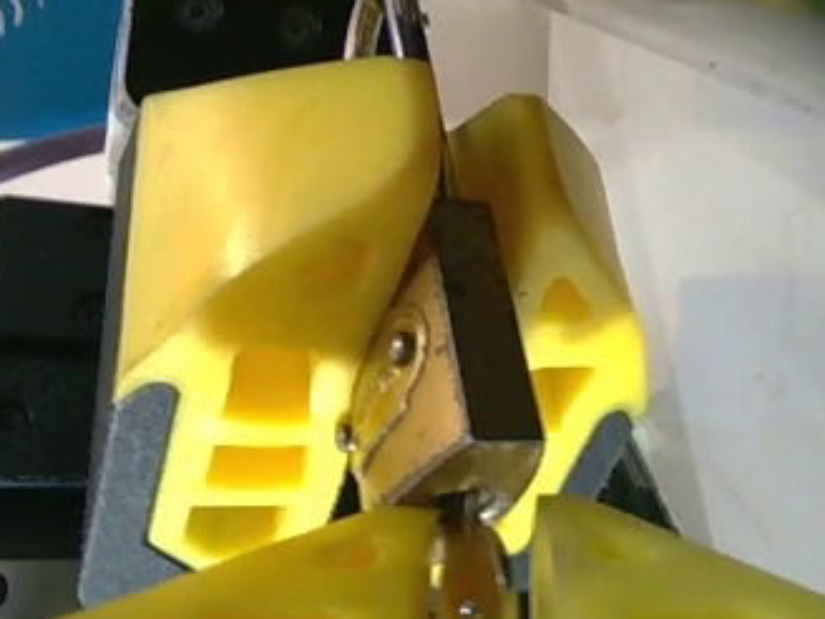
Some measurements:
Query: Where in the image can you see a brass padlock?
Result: <456, 368>
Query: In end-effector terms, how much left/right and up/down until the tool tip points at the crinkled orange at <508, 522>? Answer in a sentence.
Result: I don't see the crinkled orange anywhere in the frame.
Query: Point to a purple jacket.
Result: I can't spot any purple jacket.
